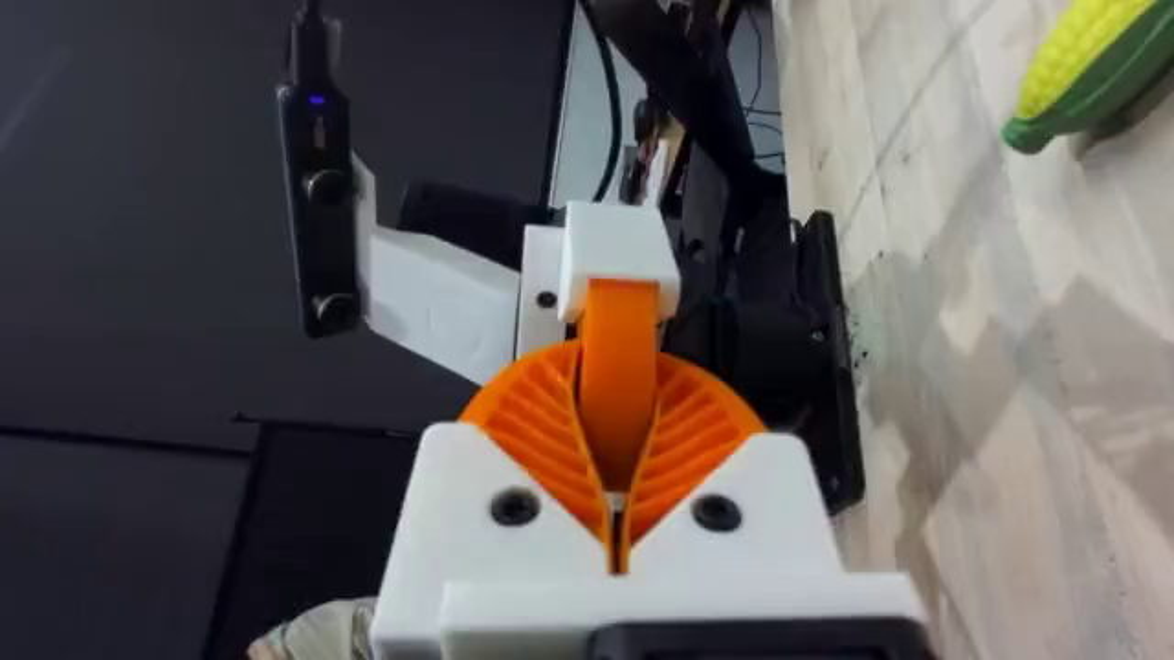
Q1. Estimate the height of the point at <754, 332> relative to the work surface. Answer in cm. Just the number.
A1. 5.9

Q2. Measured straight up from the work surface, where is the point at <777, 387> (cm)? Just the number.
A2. 3.9

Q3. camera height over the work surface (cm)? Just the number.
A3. 19.4

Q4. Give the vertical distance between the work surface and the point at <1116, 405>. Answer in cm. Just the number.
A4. 0.0

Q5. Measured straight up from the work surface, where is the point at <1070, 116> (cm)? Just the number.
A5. 2.5

